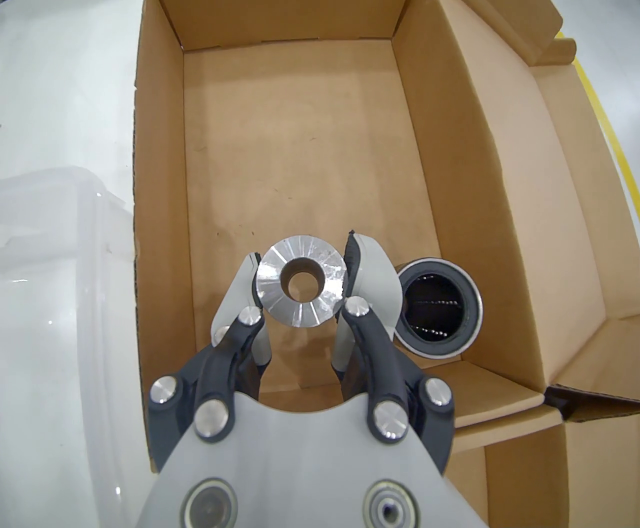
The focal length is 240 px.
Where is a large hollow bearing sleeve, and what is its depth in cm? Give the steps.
Pixel: (298, 253)
Opposite edges: (293, 326), (306, 235)
Span in pixels = √((306 − 293)² + (326 − 235)²) = 92 px
Physical span ≈ 4.1 cm
Depth = focal length × physical span ÷ span in pixels = 240 × 4.1 ÷ 92 = 10.7 cm
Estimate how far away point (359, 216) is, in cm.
19.9
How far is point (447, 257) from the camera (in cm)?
19.1
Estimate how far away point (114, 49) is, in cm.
21.7
